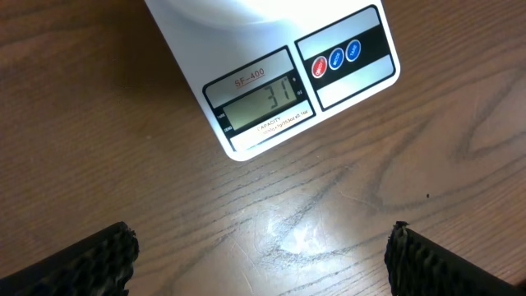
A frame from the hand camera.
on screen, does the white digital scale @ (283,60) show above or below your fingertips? above
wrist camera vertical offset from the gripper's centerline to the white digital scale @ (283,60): up: 4.5 cm
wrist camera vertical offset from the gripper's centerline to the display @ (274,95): up: 2.1 cm
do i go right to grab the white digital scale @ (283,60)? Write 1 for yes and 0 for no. 1
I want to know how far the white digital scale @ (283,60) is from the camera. 18.8 cm
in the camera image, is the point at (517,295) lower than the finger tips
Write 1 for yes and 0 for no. 1
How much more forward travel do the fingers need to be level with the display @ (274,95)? 11.9 cm
